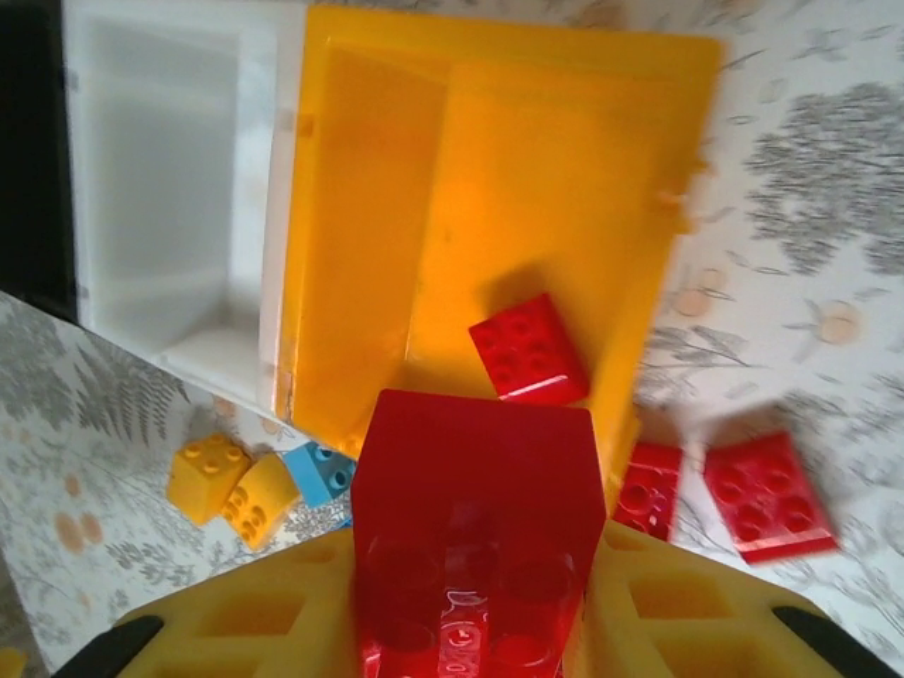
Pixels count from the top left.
Horizontal direction for moving the orange-yellow bin seen at <488, 165> to the yellow brick seen at <208, 466>? (left/right)
Answer in JSON.
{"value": "left"}
To end up at the yellow brick seen at <208, 466>, does the red lego seen at <528, 356> have to move farther from the camera or closer to it? Answer in JSON.
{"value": "farther"}
On the screen, to get to the red lego seen at <528, 356>, which vertical direction does the yellow brick seen at <208, 466> need to take? Answer in JSON.
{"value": "up"}
Across the image, toward the yellow brick seen at <208, 466>, which way does the red lego seen at <528, 356> need to go? Left or right? Answer in JSON.
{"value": "left"}
To put the orange-yellow bin seen at <488, 165> at the yellow brick seen at <208, 466>, which way in the frame must it move? Answer with up or down. Answer in JSON.
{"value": "down"}
In terms of width, is the yellow brick seen at <208, 466> larger than 2.4 cm? Answer in JSON.
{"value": true}
